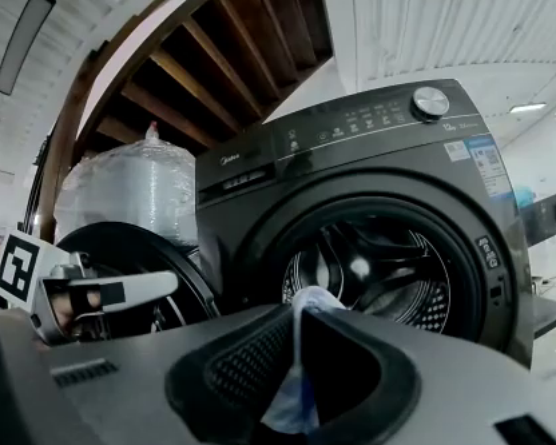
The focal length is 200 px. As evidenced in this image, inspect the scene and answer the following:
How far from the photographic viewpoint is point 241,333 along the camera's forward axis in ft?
0.26

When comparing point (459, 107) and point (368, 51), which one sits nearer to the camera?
point (459, 107)

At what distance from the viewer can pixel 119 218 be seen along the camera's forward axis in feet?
1.88

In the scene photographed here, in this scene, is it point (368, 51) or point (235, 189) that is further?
point (368, 51)

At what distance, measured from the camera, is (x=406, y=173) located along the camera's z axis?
25.9 centimetres

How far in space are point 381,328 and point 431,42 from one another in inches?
120.88

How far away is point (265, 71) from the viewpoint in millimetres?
1470

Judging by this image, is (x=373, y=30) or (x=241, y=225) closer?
(x=241, y=225)

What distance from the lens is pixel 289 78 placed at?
171.0cm

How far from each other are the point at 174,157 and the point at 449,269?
89.0 centimetres

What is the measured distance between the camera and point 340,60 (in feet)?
5.32

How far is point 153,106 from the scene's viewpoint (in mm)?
1144

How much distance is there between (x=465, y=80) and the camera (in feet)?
5.85

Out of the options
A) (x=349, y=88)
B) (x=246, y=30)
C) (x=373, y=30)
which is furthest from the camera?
(x=349, y=88)

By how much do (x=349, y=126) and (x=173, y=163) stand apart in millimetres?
666

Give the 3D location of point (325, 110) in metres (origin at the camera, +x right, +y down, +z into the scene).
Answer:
(0.081, -0.196, 0.314)

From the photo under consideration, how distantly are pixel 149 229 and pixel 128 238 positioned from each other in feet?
1.08

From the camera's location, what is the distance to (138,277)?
169mm

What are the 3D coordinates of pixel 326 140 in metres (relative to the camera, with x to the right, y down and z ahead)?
(0.078, -0.133, 0.304)

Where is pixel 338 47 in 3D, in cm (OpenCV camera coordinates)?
(54.4, -165.8, 145.5)

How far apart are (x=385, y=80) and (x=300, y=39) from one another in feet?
4.75

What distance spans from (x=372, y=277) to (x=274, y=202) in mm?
546

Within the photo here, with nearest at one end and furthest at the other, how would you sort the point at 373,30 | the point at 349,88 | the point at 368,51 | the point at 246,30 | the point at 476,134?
the point at 476,134, the point at 246,30, the point at 373,30, the point at 368,51, the point at 349,88
